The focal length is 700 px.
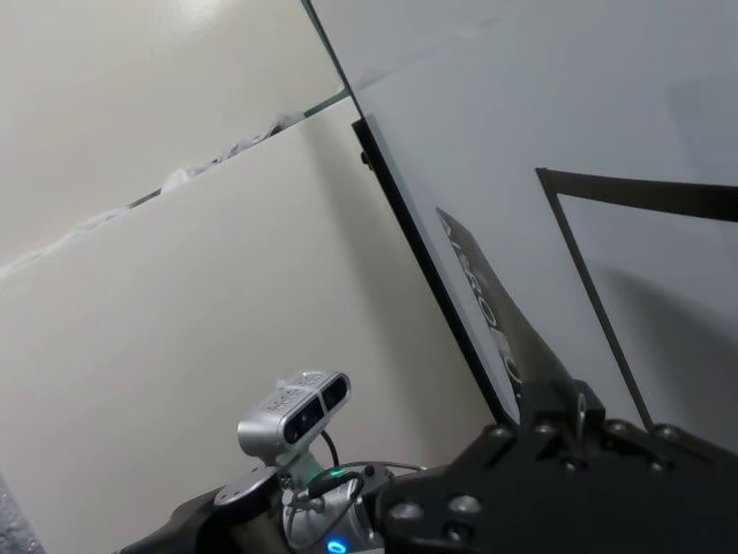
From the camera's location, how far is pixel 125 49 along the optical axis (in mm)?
1178

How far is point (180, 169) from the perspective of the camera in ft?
3.939

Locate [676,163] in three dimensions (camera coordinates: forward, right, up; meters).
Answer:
(0.293, 0.124, 0.051)

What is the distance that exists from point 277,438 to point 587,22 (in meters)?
0.390

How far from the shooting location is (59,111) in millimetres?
1179

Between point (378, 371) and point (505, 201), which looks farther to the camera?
point (378, 371)

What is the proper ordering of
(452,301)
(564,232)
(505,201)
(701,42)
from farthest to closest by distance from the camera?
(452,301) → (505,201) → (564,232) → (701,42)

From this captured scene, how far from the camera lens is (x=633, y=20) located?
0.896 ft

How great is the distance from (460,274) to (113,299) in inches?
22.26

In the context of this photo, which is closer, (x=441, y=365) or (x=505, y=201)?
(x=505, y=201)

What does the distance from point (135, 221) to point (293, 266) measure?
252 mm

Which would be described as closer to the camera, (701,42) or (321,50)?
(701,42)

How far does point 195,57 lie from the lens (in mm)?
1190

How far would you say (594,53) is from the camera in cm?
31.0

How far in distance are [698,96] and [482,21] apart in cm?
17.9

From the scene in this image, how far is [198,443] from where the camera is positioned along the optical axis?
111.9 centimetres

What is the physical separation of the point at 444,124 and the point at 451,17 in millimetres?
136

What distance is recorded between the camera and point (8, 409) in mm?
1088

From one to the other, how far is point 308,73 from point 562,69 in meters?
0.928

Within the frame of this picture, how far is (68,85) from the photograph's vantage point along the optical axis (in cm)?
117.6

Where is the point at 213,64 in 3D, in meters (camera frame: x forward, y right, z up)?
(1.194, -0.281, 0.378)

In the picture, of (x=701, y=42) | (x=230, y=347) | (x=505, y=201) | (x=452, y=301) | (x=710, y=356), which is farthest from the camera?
(x=230, y=347)

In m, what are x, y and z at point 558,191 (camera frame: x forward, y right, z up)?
(0.423, 0.109, 0.058)
